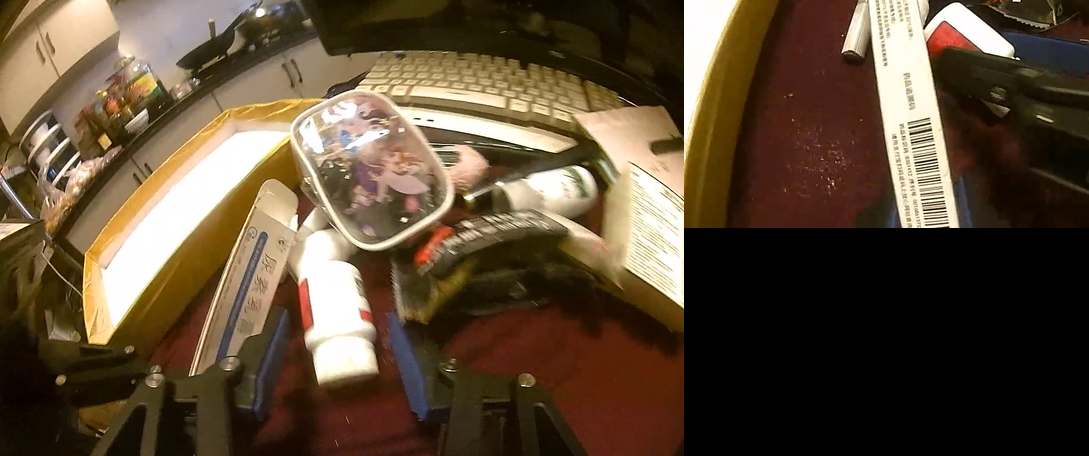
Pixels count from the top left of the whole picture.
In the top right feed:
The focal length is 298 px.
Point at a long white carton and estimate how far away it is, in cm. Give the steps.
Position in the image: (906, 87)
Endpoints: (880, 102), (936, 92)
Size in pixels = √((936 − 880)² + (102 − 92)²) = 57 px
Physical size ≈ 2.1 cm
Depth = focal length × physical size / size in pixels = 298 × 2.1 / 57 = 11.0 cm
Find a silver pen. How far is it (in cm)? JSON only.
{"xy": [858, 19], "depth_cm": 14.9}
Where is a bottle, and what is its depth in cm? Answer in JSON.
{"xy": [961, 30], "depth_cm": 13.3}
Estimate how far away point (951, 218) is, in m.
0.093
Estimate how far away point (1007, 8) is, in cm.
16.2
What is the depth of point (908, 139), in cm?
10.2
